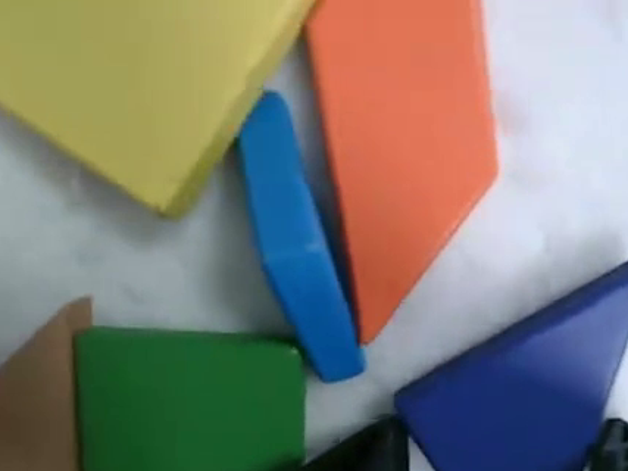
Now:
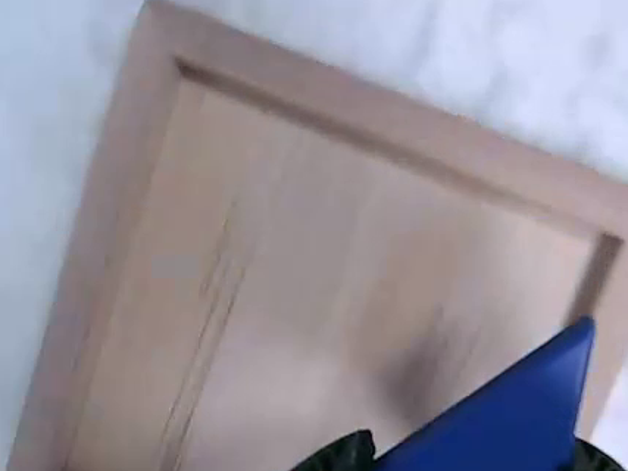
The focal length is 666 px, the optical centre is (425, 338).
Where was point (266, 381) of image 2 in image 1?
out of view
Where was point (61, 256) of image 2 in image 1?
out of view
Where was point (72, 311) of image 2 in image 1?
out of view
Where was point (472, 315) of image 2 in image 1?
out of view
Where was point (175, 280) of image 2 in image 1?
out of view
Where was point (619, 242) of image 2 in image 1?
out of view
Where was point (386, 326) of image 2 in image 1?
out of view
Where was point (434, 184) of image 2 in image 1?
out of view
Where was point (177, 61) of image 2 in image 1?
out of view
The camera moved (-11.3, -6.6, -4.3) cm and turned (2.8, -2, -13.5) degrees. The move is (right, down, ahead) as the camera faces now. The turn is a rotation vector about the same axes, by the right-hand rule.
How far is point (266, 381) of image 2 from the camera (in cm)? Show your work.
Same point in image 1: out of view, so can't triangulate
Estimated depth ≈ 15.6 cm
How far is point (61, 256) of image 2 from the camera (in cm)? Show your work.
Same point in image 1: out of view, so can't triangulate
Estimated depth ≈ 15.7 cm
